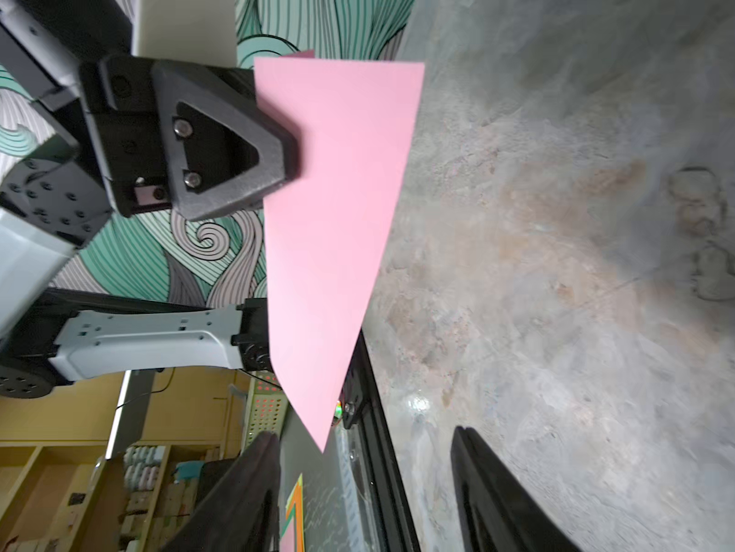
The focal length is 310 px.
distance camera the surface at (381,83)
A: 8.0 centimetres
B: 5.5 centimetres
C: 3.9 centimetres
D: 11.5 centimetres
Answer: A
Could you estimate how far the paper @ (330,215) is from the camera?
A: 3.7 centimetres
B: 6.3 centimetres
C: 10.6 centimetres
Answer: C
For the surface at (233,244) and the surface at (8,232), which is farther from the camera?
A: the surface at (8,232)
B: the surface at (233,244)
Answer: B
Can you tell me whether the surface at (604,192) or the surface at (245,105) is closer to the camera?
A: the surface at (245,105)
B: the surface at (604,192)
Answer: A
How much distance separates the camera from the surface at (607,376)?
A: 5.1 centimetres
B: 8.7 centimetres
C: 14.9 centimetres
D: 25.5 centimetres
Answer: C
